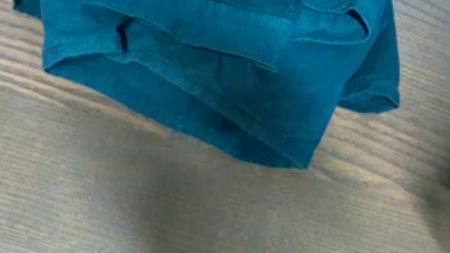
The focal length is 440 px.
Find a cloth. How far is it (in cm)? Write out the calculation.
Location: (218, 19)
Edge pixels: (44, 42), (396, 42)
Size in pixels = 396 - 44 = 352 px
Real size ≈ 28.4 cm
Distance = focal length · real size / size in pixels = 440 · 28.4 / 352 = 35.5 cm
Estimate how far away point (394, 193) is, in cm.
37.1
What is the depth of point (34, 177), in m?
0.312
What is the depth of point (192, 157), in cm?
34.3
